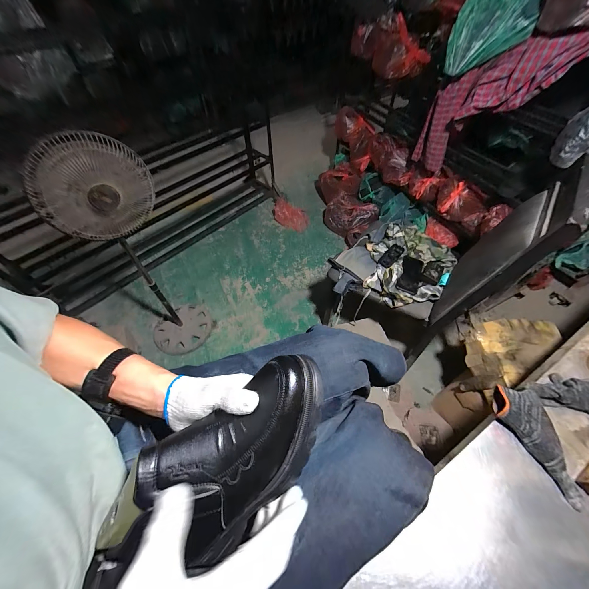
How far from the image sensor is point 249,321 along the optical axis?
142.1cm

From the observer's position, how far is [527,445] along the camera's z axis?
44.4 centimetres

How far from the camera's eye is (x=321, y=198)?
2116 mm

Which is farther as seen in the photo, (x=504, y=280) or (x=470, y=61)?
(x=470, y=61)

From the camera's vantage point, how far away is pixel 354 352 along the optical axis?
0.418 meters

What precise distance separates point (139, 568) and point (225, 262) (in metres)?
1.541

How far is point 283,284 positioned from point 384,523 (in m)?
1.300

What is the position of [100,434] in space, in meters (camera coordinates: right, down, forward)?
(-0.228, 0.165, 0.297)

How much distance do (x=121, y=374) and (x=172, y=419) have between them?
92 millimetres

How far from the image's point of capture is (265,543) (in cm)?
22.5

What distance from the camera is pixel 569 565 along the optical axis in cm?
36.4

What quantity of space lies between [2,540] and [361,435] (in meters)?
0.376

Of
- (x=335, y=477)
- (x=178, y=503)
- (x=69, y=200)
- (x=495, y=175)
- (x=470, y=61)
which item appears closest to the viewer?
(x=178, y=503)

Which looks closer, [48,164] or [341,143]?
[48,164]

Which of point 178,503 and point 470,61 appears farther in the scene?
point 470,61

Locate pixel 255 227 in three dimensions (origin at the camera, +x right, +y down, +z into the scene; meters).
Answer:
(-0.277, -0.481, 1.807)

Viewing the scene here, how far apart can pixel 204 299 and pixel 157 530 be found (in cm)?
130.1

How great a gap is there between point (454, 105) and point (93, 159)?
134.1cm

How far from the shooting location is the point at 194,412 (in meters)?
0.298

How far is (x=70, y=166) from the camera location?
1.844ft

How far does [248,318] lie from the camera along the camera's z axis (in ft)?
4.662

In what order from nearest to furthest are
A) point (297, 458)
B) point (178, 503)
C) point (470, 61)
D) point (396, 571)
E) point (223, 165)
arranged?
1. point (178, 503)
2. point (297, 458)
3. point (396, 571)
4. point (470, 61)
5. point (223, 165)

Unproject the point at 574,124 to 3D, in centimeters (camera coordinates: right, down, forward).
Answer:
(88.1, -53.5, 79.2)
